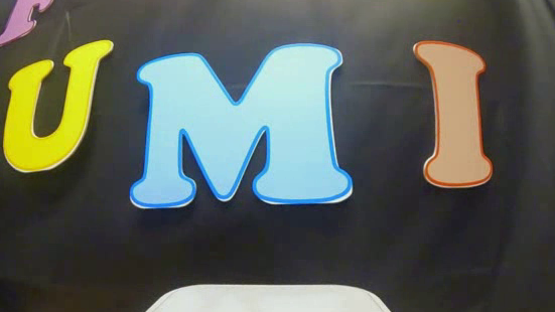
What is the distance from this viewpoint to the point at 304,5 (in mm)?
548

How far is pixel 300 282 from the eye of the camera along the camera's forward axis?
0.48 m

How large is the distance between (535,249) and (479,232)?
145 mm

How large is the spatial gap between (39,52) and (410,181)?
86.4cm

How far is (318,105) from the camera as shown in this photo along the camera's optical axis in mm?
489

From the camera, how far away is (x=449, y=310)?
0.48 meters

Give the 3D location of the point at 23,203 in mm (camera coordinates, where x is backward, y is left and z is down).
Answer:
(-522, 541, 74)

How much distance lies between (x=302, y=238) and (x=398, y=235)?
0.16 metres

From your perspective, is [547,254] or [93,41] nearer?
[547,254]

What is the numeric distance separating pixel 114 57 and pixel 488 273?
0.87m

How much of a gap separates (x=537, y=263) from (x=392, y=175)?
0.39 meters

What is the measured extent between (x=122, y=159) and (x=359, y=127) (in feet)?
1.31

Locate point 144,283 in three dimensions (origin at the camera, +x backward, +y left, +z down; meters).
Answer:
(-0.495, 0.242, 0.247)

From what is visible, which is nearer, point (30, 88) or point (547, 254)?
point (547, 254)

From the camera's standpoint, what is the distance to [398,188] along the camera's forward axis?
48.9 cm

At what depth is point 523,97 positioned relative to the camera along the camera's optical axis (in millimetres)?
503

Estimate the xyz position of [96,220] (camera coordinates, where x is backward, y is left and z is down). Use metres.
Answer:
(-0.507, 0.332, 0.116)

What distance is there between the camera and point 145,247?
1.629 feet

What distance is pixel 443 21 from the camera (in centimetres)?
53.2

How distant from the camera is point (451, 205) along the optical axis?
49.2 cm
